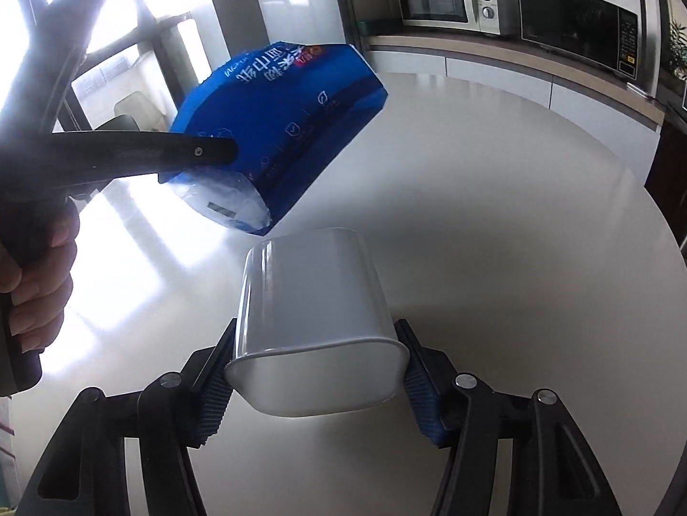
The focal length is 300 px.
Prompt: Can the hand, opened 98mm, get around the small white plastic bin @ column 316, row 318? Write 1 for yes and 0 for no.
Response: 1

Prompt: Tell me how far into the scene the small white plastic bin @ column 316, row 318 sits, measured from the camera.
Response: 83mm

